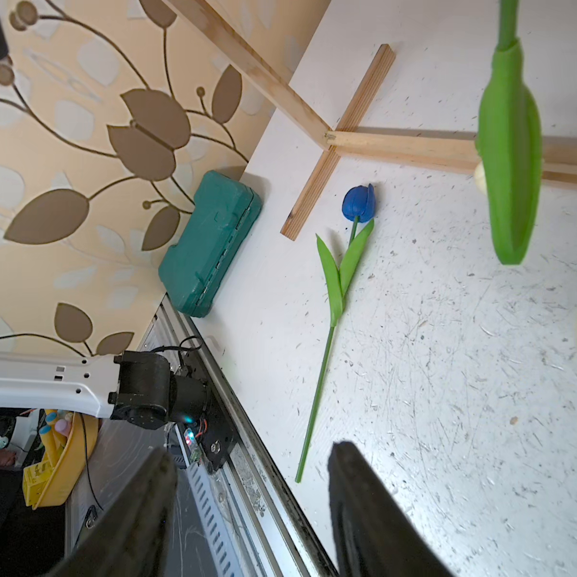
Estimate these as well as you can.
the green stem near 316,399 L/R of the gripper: Right
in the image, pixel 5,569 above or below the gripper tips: Below
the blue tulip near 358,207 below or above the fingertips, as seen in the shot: Above
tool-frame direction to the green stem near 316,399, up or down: Down
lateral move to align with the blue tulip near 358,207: 5 in right
